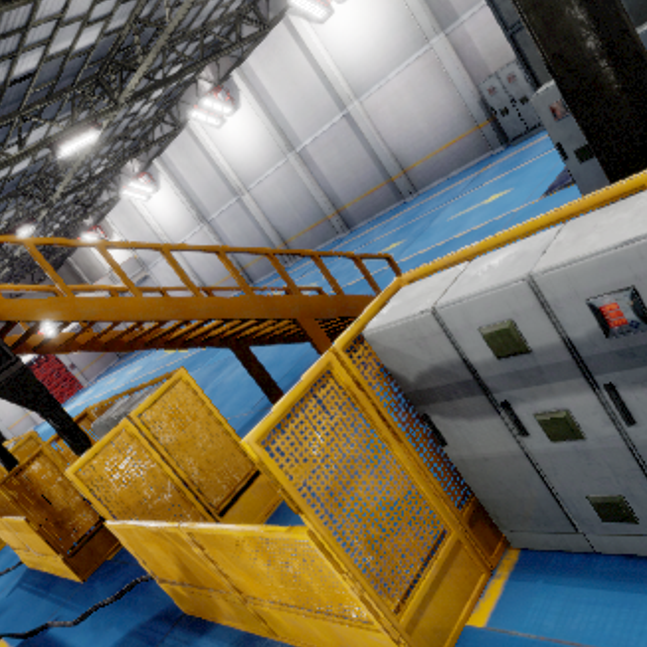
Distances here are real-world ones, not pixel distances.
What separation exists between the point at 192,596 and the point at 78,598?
14.3 ft

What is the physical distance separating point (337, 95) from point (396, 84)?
8.48 ft

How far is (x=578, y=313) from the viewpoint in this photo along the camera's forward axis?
11.4 ft

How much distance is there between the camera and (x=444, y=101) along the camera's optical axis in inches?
865

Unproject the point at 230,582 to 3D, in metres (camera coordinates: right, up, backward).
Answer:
(-0.87, -2.39, -5.65)

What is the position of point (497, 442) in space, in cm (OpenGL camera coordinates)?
(120, -83, -441)

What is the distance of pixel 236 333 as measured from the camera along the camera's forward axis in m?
11.0

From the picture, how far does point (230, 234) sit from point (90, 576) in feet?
77.7

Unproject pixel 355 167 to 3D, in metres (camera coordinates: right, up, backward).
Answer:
(1.18, 6.11, -25.59)

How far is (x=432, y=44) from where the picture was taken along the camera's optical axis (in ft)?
68.4

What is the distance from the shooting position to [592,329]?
11.4 feet

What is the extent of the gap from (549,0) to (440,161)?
19.6 metres

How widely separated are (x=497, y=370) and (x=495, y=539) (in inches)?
71.8

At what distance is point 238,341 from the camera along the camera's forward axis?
38.6ft

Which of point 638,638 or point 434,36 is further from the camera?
point 434,36

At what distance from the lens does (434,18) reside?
20.5 metres

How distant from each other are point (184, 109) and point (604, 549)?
28.4 meters

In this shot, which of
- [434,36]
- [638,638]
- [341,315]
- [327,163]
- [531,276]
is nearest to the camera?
[531,276]

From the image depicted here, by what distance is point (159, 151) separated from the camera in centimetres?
3182

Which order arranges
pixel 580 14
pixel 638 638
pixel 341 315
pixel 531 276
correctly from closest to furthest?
pixel 531 276 → pixel 638 638 → pixel 580 14 → pixel 341 315

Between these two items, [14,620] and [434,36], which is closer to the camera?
[14,620]

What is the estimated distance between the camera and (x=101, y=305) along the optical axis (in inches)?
320

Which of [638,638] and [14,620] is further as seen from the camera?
[14,620]
